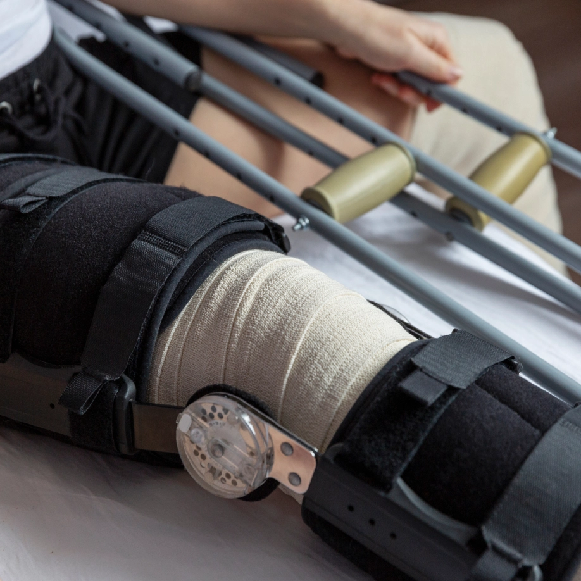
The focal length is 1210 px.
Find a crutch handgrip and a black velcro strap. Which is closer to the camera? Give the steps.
Crutch handgrip: at (363, 183), depth ≈ 97.5 cm
Black velcro strap: at (149, 287), depth ≈ 73.2 cm
Compare the depths: 73.2 < 97.5
Closer to the camera: black velcro strap
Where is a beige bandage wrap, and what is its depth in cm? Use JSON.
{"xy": [275, 343], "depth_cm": 72.8}
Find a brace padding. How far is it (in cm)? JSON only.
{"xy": [43, 278], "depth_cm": 75.3}
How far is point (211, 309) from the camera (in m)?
0.746
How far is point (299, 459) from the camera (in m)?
0.701
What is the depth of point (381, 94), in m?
1.118
